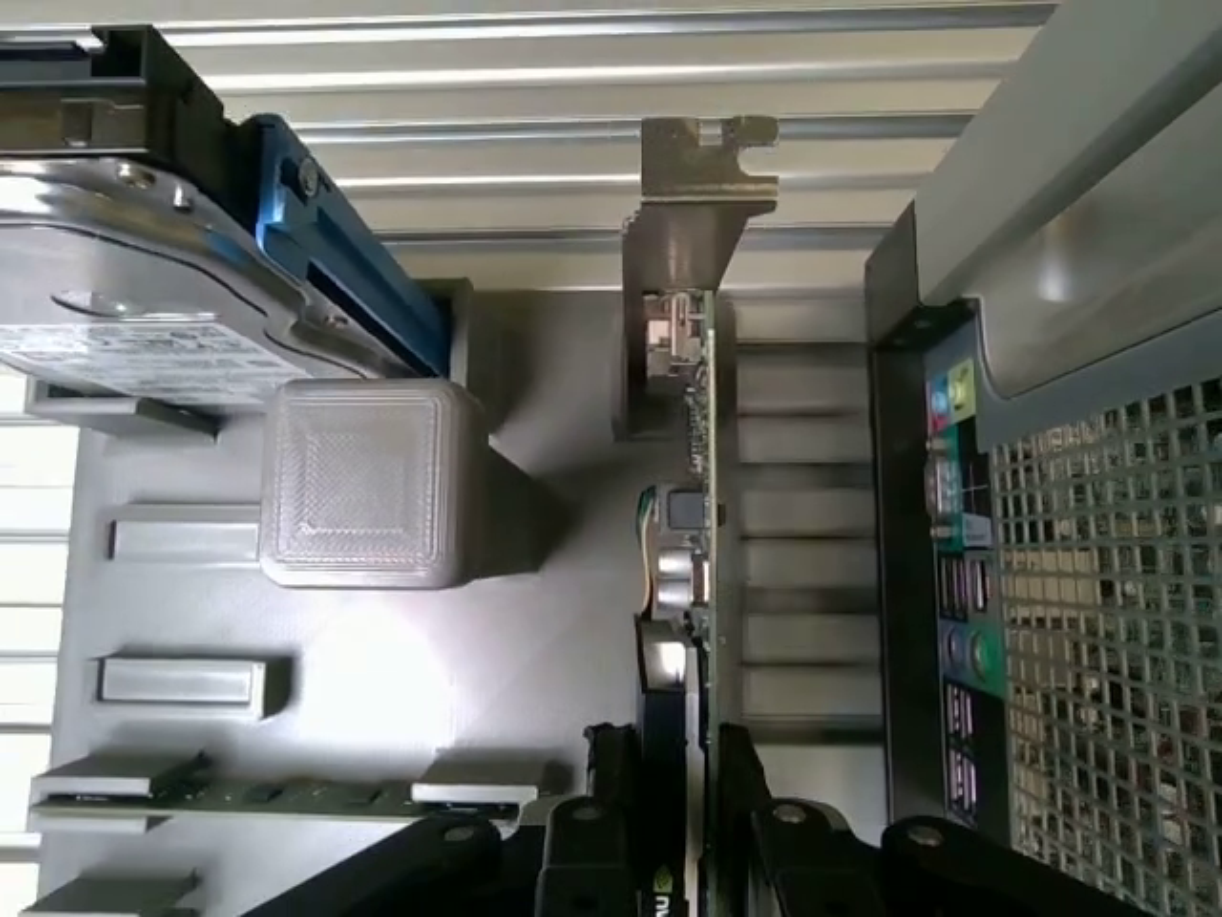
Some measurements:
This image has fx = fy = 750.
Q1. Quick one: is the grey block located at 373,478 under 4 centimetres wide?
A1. yes

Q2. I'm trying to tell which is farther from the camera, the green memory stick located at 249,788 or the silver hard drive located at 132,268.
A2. the green memory stick

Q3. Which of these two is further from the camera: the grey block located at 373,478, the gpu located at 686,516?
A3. the gpu

